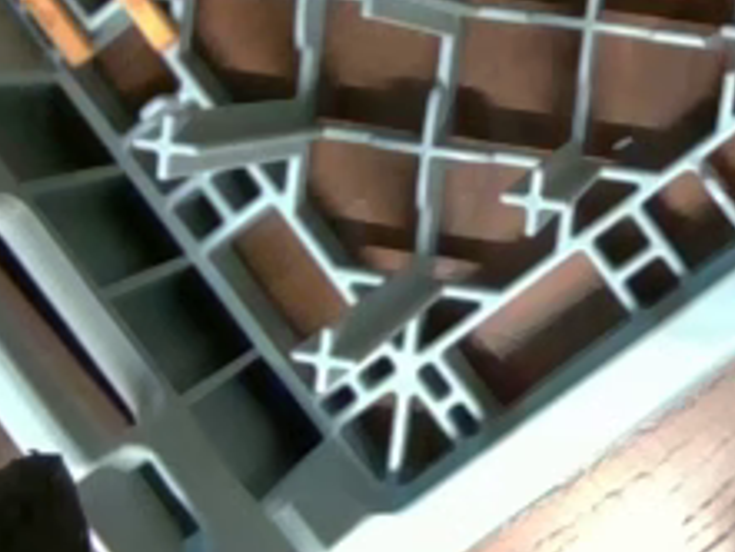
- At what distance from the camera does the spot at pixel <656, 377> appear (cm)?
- About 27.0 cm from the camera.
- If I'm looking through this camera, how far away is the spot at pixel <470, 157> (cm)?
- That's 28.1 cm.
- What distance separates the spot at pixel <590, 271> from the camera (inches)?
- 11.5 in.
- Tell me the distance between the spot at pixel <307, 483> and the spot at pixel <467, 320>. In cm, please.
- 5.8 cm
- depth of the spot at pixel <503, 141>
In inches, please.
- It's about 11.6 in away.
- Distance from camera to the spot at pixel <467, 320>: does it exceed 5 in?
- yes
